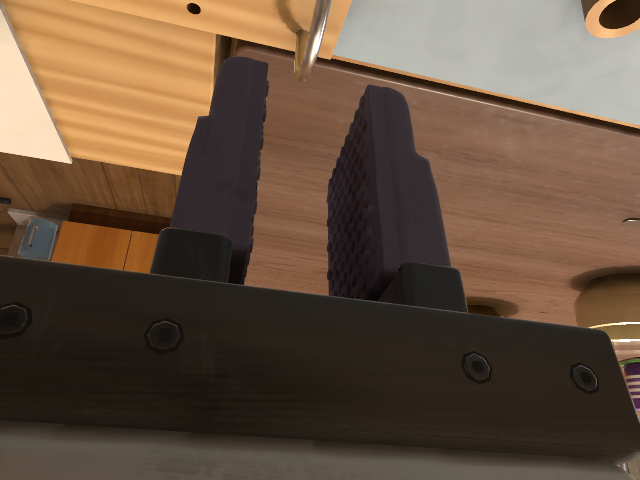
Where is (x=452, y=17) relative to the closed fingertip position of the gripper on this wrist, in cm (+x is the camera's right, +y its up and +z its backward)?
(6.7, 7.6, -10.1)

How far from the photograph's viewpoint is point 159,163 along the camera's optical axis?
39.9 cm

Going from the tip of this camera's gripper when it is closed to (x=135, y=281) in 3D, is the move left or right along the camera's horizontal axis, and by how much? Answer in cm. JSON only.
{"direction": "left", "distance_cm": 2.0}

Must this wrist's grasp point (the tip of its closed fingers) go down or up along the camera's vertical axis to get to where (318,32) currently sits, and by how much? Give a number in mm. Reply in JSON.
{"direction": "up", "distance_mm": 41}

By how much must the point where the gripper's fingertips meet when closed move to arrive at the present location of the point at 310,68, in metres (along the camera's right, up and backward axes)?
(0.001, 0.033, -0.048)

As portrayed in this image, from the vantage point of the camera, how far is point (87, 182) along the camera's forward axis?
2.10m

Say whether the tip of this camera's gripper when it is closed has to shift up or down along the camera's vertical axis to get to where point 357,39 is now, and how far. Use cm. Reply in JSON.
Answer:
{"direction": "up", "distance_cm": 7.2}

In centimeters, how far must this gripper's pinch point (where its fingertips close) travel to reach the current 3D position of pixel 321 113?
20.3

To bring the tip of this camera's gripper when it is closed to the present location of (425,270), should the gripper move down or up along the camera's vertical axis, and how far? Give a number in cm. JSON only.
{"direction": "down", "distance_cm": 3.3}

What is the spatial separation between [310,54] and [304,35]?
44 mm

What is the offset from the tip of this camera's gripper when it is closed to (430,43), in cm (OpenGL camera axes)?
(6.0, 7.0, -11.6)

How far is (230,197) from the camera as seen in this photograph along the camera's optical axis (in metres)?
0.09

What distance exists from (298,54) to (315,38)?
40mm

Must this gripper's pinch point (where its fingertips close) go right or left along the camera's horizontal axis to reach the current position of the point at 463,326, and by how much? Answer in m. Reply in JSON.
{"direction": "right", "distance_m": 0.026}

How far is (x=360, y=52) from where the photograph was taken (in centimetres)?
25.4

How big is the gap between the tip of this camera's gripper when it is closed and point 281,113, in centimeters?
20.7

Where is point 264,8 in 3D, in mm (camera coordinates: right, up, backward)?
(-23, 94, -199)

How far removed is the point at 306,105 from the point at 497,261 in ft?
1.10

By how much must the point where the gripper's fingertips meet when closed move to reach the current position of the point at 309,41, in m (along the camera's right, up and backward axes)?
(0.001, 0.039, -0.038)

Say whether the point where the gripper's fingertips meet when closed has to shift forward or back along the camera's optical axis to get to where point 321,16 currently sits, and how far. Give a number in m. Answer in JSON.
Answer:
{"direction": "forward", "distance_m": 0.032}
